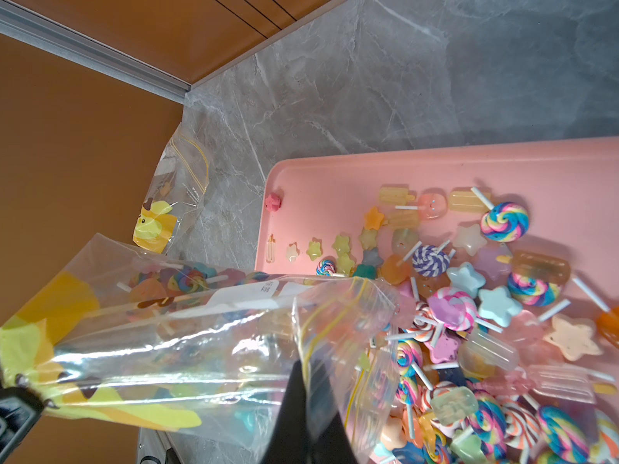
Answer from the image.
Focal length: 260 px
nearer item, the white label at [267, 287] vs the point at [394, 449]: The white label at [267, 287].
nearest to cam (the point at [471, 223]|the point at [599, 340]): The point at [599, 340].
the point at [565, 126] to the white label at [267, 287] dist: 21 cm.
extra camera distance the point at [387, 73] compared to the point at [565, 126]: 9 cm.
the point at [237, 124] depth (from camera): 45 cm.
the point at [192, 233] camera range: 55 cm.
